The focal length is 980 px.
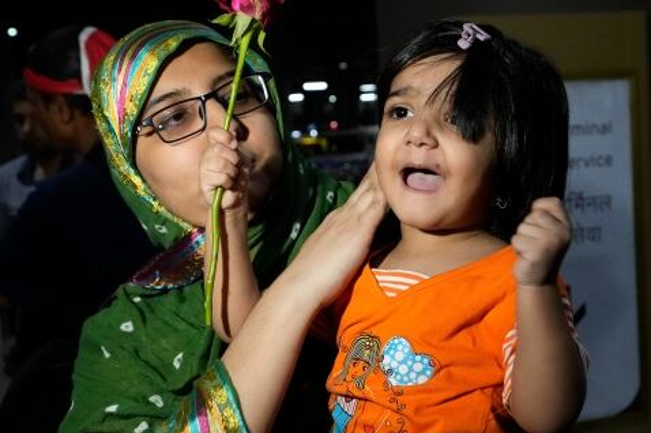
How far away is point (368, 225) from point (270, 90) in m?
0.28

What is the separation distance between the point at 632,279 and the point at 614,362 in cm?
34

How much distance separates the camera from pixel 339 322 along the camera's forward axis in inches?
52.9

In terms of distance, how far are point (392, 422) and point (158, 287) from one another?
375 millimetres

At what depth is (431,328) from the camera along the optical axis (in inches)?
47.3

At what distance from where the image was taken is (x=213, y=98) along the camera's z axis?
4.42 ft

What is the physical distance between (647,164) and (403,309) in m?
2.87

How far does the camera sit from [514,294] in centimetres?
119

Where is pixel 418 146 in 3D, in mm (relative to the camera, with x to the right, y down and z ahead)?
(116, -87, 1217)

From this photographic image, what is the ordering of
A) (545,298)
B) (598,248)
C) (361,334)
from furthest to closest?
(598,248) → (361,334) → (545,298)

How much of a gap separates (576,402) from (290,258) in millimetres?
473

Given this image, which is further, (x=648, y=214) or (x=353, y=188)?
(x=648, y=214)

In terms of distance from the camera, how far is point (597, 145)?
376 centimetres

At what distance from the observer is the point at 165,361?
1290mm

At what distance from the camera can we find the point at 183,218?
1389 mm

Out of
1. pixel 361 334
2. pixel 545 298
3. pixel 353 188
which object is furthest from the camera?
pixel 353 188

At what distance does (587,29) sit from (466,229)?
8.52ft

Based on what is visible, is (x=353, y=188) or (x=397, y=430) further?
(x=353, y=188)

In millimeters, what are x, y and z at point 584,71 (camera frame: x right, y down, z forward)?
(982, -549, 3696)

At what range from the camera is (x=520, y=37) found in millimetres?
3608

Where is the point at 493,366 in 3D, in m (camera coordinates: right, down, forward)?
(0.21, 0.19, 1.20)

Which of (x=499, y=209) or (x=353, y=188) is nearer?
(x=499, y=209)

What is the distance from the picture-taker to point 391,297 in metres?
1.27
